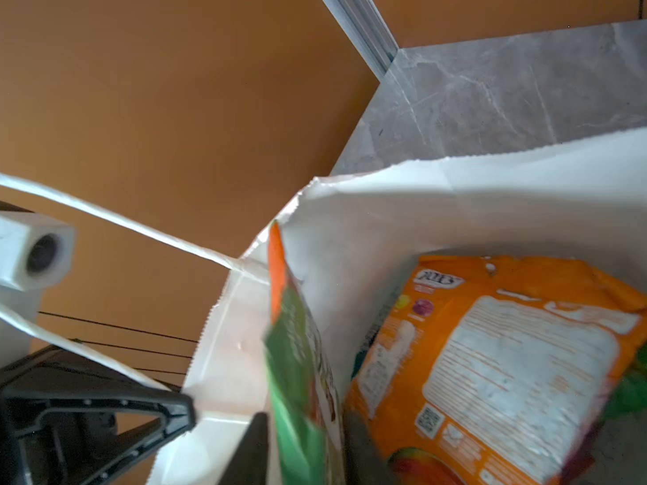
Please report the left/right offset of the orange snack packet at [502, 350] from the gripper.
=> Approximately 9.5 centimeters right.
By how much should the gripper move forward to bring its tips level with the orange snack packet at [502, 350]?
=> Approximately 4.5 centimeters.
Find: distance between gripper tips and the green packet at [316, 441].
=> The green packet at [316, 441] is 3.1 centimeters away.
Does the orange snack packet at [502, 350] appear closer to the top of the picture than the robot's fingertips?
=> Yes.
